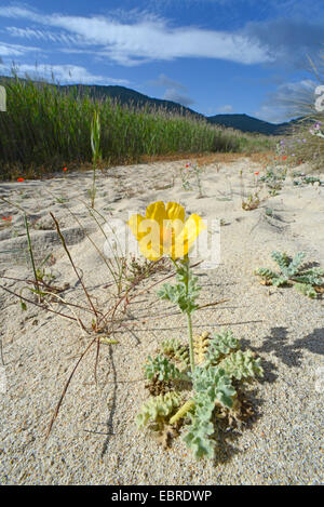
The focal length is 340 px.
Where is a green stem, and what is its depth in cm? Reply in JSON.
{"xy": [189, 318], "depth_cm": 44.0}
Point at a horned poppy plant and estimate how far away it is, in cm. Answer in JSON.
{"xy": [173, 244], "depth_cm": 42.9}
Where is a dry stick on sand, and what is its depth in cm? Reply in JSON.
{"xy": [72, 264], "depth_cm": 56.6}
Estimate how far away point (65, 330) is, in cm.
61.3
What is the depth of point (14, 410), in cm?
47.4
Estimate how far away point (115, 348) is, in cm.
56.7
